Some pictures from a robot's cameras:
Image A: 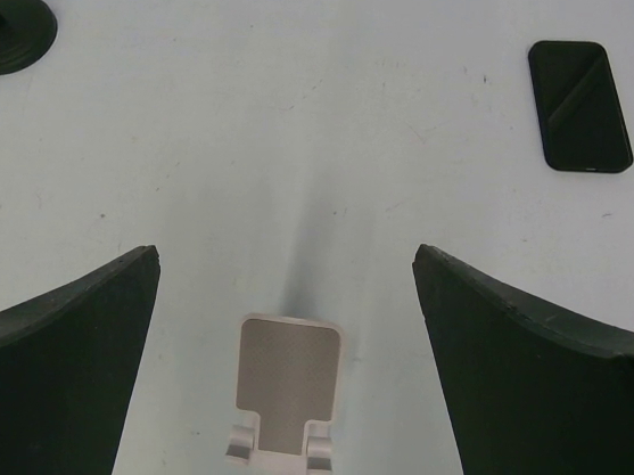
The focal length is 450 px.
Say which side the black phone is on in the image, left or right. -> right
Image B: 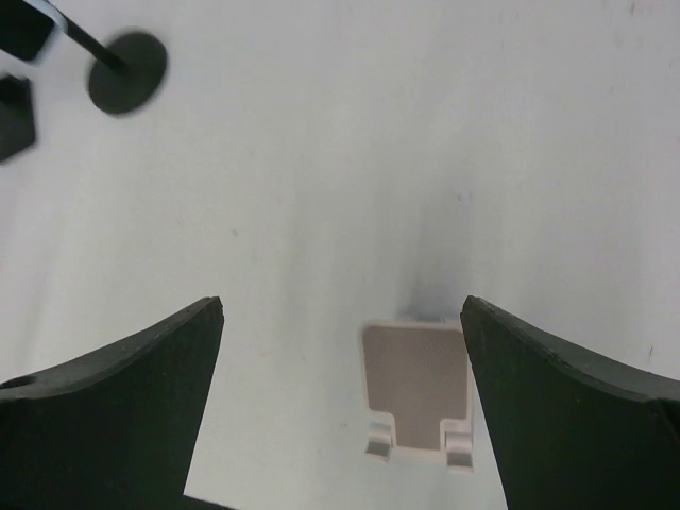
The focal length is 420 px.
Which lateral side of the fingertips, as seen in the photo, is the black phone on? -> left
